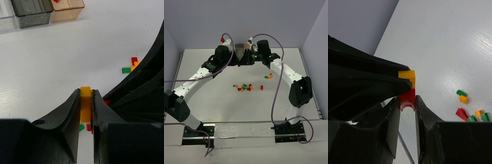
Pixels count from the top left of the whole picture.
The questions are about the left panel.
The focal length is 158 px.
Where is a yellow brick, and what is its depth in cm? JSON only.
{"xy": [85, 101], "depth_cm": 14.0}
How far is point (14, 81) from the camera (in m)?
0.356
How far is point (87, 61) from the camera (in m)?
0.430
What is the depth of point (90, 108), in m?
0.143
